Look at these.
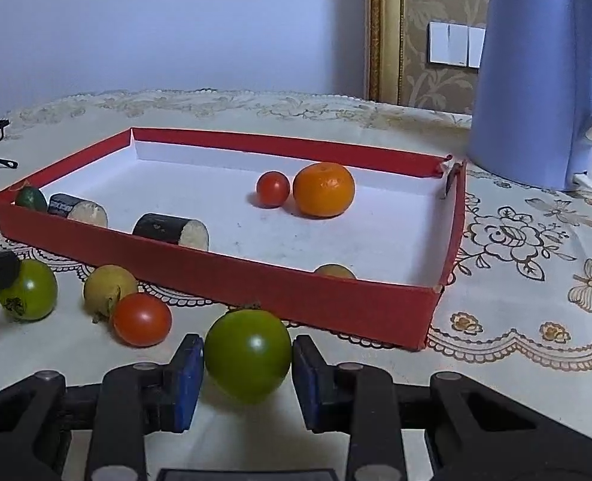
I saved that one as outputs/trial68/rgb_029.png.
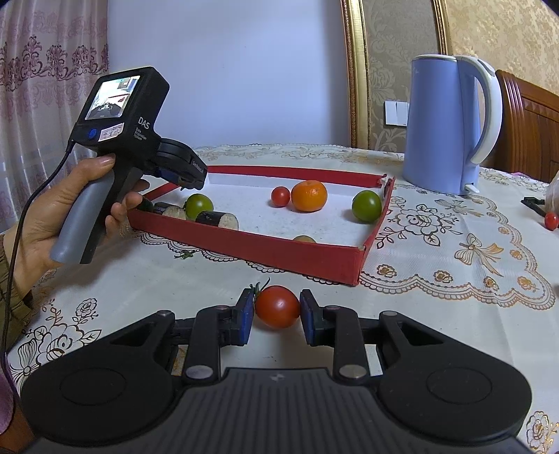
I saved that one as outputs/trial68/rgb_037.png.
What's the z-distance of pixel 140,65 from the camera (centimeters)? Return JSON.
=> {"estimate_cm": 100.3}
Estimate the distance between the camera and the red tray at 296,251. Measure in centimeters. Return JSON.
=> {"estimate_cm": 20.4}
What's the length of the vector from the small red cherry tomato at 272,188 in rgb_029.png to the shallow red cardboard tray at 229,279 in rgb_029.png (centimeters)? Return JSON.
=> {"estimate_cm": 12.5}
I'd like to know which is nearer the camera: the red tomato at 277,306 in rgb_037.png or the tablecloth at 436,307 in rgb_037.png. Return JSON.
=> {"estimate": "red tomato"}
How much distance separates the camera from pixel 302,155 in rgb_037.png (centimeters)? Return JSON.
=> {"estimate_cm": 60.7}
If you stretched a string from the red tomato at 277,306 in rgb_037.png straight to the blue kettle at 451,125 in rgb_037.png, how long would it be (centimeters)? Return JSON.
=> {"estimate_cm": 38.4}
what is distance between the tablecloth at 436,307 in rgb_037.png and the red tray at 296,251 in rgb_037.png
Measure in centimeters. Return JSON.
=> {"estimate_cm": 11.9}
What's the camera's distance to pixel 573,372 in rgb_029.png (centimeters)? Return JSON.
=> {"estimate_cm": 18.6}
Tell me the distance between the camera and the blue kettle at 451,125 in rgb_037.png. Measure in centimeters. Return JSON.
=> {"estimate_cm": 31.4}
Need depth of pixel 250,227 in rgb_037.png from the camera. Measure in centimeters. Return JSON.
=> {"estimate_cm": 30.0}
